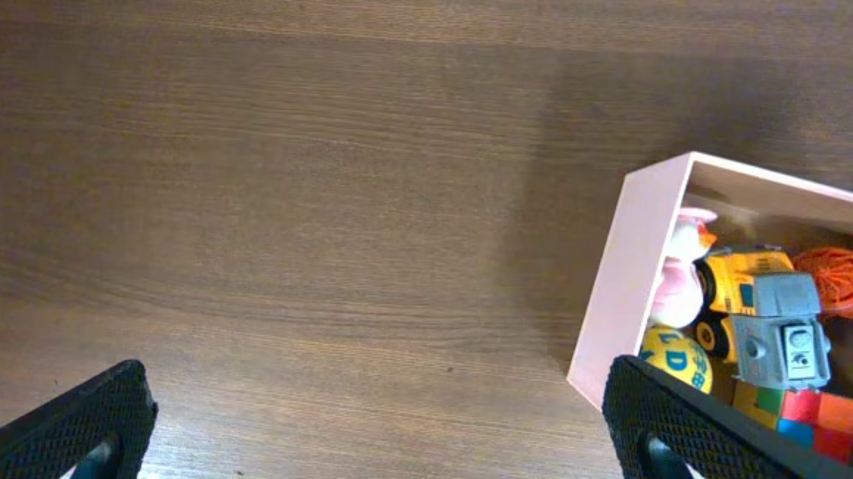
> In this image, is the multicoloured cube at pixel column 809, row 415 less than 20 cm from the tips of the fingers?
nope
> On which side, left or right, of the fingers is the lettered yellow ball at pixel column 671, row 351?
right
> Measured only along the gripper's pointing direction, how far away from the fingertips is the lettered yellow ball at pixel column 671, row 351? No need to be exact.
20 cm
